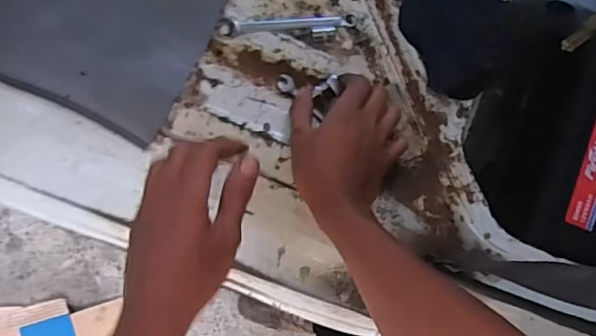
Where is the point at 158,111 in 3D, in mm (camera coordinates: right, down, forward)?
(-141, -57, 541)

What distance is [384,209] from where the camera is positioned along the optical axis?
0.556 m

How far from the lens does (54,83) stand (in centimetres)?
52.8

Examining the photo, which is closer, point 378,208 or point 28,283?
point 378,208

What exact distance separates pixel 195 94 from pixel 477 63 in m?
0.318

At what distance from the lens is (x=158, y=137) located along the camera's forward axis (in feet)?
1.767

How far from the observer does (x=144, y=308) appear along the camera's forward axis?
1.232 ft

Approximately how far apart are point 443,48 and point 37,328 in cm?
113.8

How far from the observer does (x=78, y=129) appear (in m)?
0.535

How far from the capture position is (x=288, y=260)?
0.557 meters

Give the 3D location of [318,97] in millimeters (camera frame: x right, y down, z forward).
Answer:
(24, -80, 591)

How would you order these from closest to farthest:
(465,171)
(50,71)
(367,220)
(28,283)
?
1. (367,220)
2. (50,71)
3. (465,171)
4. (28,283)

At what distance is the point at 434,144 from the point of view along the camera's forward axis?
59.8cm

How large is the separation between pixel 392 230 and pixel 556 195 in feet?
0.657

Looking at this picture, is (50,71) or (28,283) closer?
(50,71)

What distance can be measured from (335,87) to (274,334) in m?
0.892

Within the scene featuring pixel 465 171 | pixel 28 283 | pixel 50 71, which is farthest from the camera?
pixel 28 283

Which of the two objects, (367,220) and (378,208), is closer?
(367,220)

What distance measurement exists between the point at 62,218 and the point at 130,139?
0.372ft

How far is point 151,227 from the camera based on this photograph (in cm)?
39.9

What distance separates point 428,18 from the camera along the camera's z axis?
23.33 inches

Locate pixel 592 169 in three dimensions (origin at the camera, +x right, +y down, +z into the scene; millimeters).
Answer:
(336, 2, 574)

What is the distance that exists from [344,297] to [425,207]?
141 millimetres
